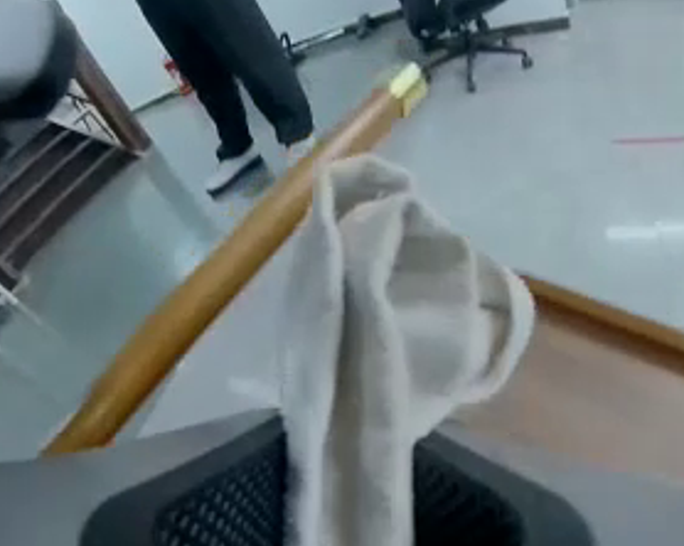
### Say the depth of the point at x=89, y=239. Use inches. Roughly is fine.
72 in.

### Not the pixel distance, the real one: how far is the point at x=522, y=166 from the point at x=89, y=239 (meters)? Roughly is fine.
Looks like 2.16 m.

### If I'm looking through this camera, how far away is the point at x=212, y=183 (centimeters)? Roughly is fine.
Around 144 cm.

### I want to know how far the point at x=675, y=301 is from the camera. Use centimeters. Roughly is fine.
Roughly 77 cm.

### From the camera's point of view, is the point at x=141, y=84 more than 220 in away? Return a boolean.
False

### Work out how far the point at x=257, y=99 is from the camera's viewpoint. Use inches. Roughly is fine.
Roughly 45 in.

